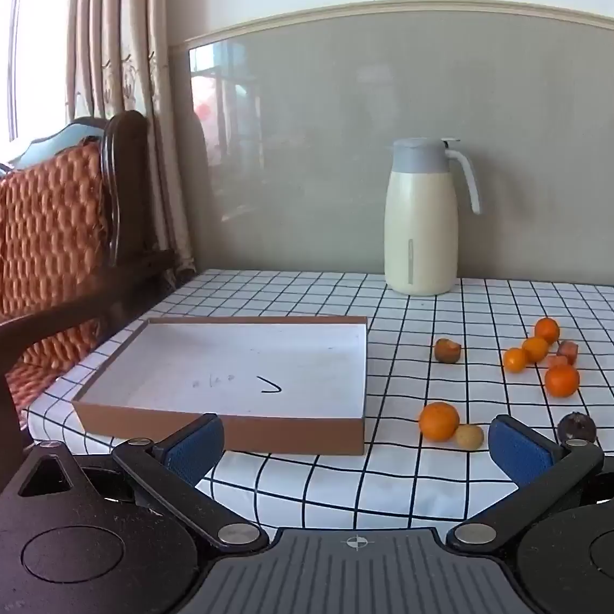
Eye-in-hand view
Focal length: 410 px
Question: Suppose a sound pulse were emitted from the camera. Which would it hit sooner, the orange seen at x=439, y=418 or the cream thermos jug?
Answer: The orange

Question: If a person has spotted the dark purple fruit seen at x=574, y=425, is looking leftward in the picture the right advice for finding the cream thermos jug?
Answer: Yes

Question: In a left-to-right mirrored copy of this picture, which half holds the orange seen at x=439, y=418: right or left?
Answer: Left

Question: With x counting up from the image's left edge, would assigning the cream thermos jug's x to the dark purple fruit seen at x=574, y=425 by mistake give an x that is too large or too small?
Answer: Too small

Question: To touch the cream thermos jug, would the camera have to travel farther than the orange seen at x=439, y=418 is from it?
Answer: Yes

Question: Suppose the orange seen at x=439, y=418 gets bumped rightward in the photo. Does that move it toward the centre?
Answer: No

